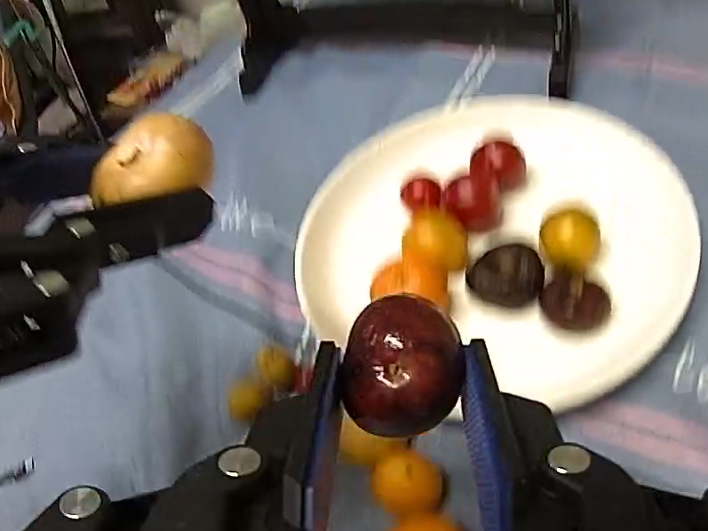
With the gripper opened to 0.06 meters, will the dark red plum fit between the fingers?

Yes

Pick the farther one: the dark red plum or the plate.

The plate

